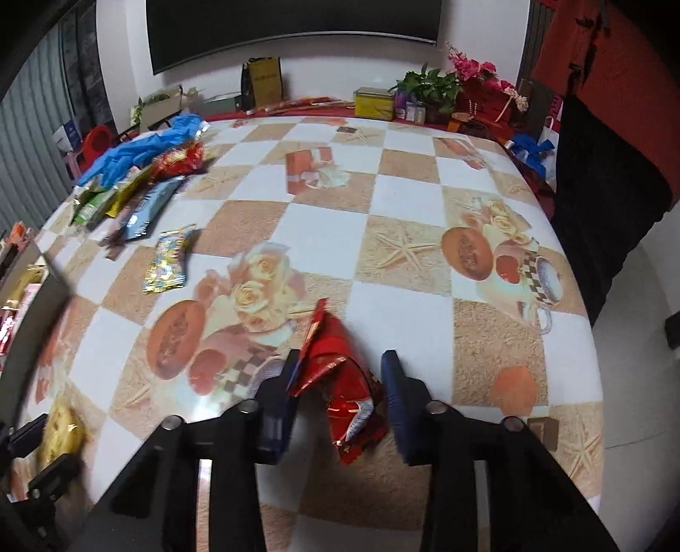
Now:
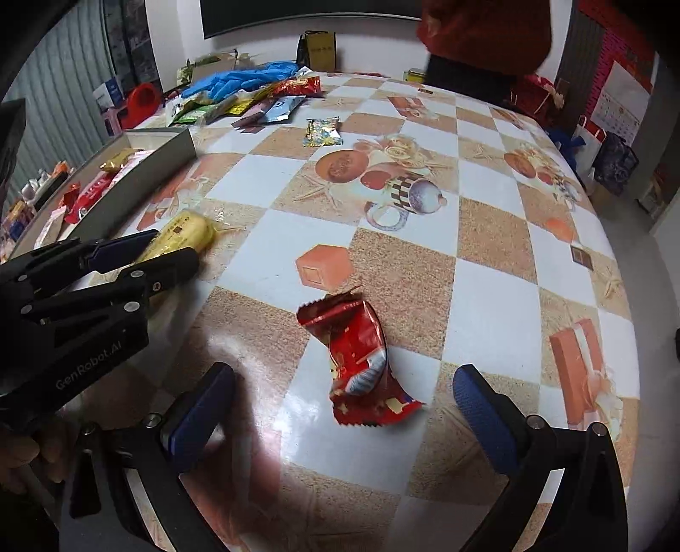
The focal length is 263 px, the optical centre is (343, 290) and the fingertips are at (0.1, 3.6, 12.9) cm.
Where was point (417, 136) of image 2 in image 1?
[294, 242]
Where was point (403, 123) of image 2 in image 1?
[284, 211]
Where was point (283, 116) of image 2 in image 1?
[141, 228]
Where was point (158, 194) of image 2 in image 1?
[43, 353]
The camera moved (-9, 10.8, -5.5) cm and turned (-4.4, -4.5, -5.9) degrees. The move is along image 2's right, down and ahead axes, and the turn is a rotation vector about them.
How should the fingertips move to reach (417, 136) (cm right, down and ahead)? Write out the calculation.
Same point in image 1: (294, 242)
Lens distortion: too large to triangulate
Depth by eye ≈ 22.8 cm
Right of the camera ≈ 7.6 cm
Down from the camera ≈ -15.7 cm
Offset = (right, down, depth) - fingertips = (7.6, -15.7, 22.8) - (0.1, 3.6, 12.9) = (7.5, -19.3, 9.9) cm
Would the fingertips close on that exact spot? no
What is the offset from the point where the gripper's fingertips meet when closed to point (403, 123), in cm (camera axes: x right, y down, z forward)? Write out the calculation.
Same point in image 1: (284, 211)
Lens distortion: too large to triangulate
Depth by eye ≈ 24.7 cm
Right of the camera ≈ 6.8 cm
Down from the camera ≈ -18.8 cm
Offset = (right, down, depth) - fingertips = (6.8, -18.8, 24.7) - (0.1, 3.6, 12.9) = (6.7, -22.4, 11.8) cm
Would the fingertips close on that exact spot? no
